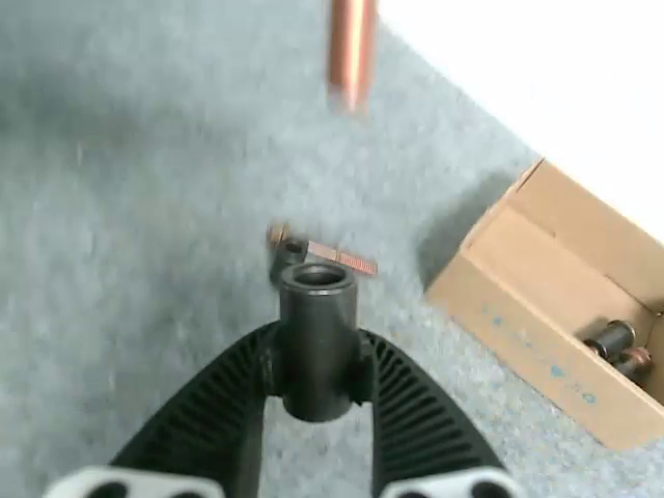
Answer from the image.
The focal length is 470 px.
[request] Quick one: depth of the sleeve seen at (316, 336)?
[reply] 10.8 centimeters.
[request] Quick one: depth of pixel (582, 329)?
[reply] 34.2 centimeters.
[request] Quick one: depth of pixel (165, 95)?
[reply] 34.6 centimeters.
